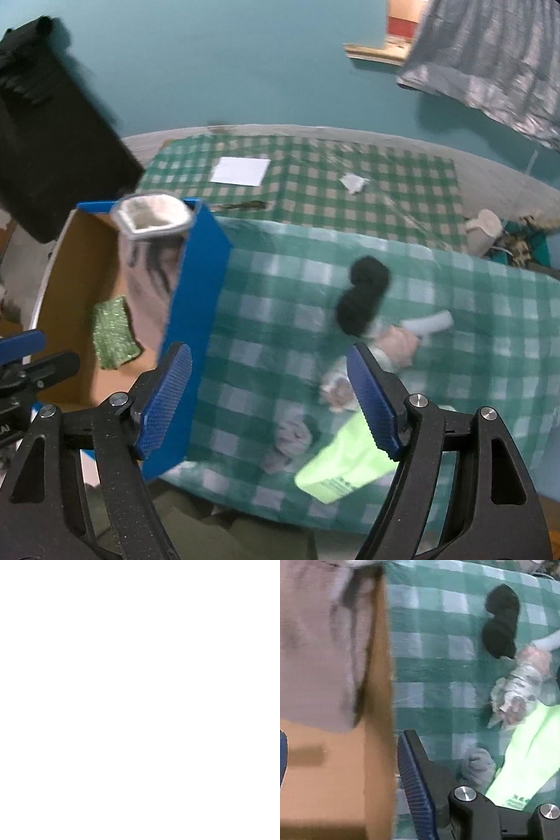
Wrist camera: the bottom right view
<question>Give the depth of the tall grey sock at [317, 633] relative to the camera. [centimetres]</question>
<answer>roughly 22.2 cm</answer>
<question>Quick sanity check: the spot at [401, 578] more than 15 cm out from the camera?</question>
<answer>yes</answer>
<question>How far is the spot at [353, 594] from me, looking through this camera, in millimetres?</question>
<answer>roughly 203 mm</answer>
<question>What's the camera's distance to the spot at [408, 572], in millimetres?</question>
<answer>roughly 345 mm</answer>
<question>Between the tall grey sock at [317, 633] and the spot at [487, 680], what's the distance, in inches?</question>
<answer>roughly 8.8 in</answer>
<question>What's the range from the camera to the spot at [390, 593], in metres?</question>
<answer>roughly 0.336 m</answer>
